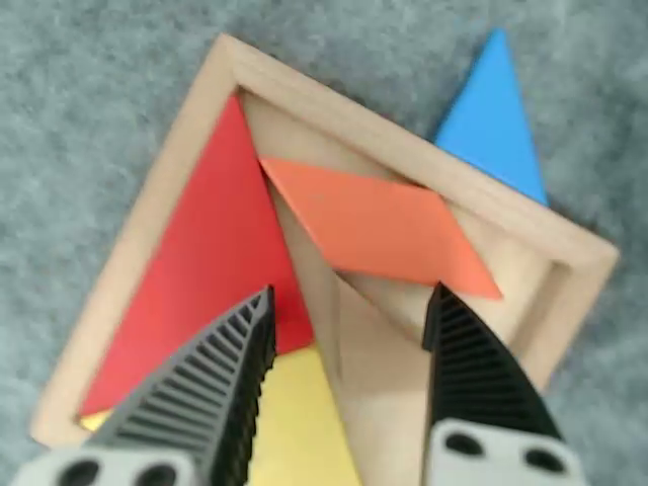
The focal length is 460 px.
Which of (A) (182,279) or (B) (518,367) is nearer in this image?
(B) (518,367)

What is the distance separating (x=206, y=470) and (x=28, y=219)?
0.271 ft

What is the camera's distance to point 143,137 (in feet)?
0.367

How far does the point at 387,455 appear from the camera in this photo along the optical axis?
0.124 metres

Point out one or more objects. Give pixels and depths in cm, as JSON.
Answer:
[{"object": "square wooden tray", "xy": [334, 101], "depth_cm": 10.7}, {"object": "red triangle", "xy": [204, 274], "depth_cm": 11.6}, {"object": "yellow triangle", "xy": [299, 426], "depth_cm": 12.1}, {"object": "blue triangle", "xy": [491, 106], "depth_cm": 10.7}, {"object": "orange parallelogram", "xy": [375, 228], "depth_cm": 11.1}]

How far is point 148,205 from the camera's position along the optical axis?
0.370 ft

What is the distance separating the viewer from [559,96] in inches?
4.37

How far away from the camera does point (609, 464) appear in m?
0.128

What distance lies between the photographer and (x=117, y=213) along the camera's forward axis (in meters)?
0.116

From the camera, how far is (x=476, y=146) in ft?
0.360

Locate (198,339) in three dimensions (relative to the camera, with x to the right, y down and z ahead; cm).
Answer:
(-2.4, 2.2, 9.9)

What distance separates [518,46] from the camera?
4.26 inches

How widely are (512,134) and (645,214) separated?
0.042 m

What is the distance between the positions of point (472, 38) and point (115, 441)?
0.364ft

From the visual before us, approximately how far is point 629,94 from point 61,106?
13.6 cm

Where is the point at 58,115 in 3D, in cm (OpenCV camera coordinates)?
(-6.1, -2.9, 11.1)
